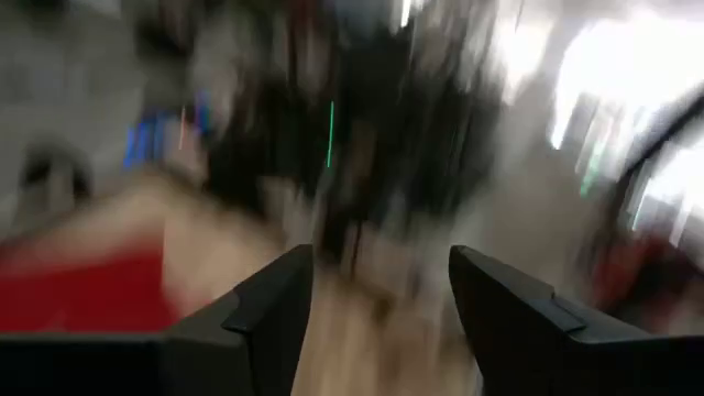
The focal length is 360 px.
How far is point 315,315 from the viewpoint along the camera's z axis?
60.8 cm

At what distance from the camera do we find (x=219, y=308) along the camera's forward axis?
66 mm

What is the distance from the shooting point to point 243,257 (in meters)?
0.625

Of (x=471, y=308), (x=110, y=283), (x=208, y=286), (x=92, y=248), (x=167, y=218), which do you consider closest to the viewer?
(x=471, y=308)

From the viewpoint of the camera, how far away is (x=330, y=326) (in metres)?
0.609

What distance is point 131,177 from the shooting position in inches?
24.38

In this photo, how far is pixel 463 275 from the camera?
0.315ft

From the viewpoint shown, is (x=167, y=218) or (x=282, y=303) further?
(x=167, y=218)

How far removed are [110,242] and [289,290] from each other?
52.0 cm

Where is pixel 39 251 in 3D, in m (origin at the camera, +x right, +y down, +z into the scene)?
(-0.371, 0.059, 0.415)

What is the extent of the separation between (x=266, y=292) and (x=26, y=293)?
1.300 ft

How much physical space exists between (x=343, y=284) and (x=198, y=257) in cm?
27.3

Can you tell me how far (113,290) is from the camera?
0.383m

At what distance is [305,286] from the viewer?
0.092m

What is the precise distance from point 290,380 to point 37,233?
1.672 feet

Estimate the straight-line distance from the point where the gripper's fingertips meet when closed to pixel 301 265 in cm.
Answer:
3.1

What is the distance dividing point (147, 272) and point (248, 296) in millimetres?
407

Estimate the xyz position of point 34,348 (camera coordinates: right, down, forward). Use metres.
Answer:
(-0.032, 0.015, 0.035)

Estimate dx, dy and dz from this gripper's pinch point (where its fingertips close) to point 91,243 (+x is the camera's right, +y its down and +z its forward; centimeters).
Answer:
(-35.7, 3.7, 35.7)

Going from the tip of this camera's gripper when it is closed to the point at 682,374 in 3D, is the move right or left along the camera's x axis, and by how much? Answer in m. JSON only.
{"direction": "right", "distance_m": 0.027}

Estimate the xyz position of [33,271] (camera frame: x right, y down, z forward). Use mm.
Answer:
(-307, 67, 337)

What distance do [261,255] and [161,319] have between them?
9.79 inches

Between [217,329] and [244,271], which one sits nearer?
[217,329]

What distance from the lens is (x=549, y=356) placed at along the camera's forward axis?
0.062 m

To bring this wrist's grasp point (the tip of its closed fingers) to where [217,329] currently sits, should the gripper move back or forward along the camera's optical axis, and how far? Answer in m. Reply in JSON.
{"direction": "back", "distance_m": 0.052}

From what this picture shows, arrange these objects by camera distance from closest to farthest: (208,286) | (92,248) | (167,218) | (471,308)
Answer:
(471,308) < (92,248) < (208,286) < (167,218)

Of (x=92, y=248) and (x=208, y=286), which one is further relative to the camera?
(x=208, y=286)
